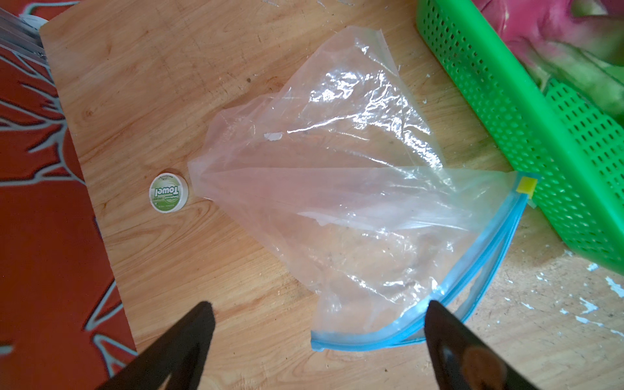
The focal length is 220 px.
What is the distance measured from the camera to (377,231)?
0.785 ft

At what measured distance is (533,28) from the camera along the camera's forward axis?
0.702ft

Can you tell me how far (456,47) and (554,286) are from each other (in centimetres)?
23.8

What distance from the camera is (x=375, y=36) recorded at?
0.836ft

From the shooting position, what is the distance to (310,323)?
0.804 feet

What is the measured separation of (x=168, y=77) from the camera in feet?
0.94

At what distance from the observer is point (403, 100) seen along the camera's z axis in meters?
0.25

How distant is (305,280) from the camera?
248 millimetres

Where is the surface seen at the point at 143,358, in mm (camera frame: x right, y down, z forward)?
(-51, 47, 65)

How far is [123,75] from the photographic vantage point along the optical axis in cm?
29.7

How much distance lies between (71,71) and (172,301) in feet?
1.09

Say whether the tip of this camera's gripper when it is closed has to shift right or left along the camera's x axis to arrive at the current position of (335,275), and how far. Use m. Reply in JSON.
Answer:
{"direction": "right", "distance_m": 0.022}

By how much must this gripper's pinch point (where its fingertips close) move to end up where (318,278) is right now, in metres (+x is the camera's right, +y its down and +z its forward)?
(0.002, 0.045, 0.151)

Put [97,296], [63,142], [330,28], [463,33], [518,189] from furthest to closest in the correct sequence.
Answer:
[63,142] → [97,296] → [330,28] → [518,189] → [463,33]

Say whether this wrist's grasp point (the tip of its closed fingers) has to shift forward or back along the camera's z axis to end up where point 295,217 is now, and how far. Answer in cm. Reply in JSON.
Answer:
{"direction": "forward", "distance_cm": 15.8}

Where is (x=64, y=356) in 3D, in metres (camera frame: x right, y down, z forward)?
(-0.274, 0.171, 0.238)

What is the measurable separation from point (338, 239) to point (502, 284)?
17.0 cm

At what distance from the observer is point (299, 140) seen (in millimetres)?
259

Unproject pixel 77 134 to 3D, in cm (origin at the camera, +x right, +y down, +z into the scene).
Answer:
(-32.9, -7.0, 30.1)

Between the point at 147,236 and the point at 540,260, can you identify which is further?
the point at 147,236

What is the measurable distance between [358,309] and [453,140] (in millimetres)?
200

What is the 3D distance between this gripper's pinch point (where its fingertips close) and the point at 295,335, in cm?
18.5

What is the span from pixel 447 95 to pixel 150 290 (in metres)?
0.41

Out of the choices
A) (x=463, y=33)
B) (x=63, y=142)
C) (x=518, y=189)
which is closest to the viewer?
(x=463, y=33)

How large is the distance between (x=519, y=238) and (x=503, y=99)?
135 mm

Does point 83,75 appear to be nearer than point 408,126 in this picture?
No

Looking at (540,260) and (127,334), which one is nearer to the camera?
(540,260)
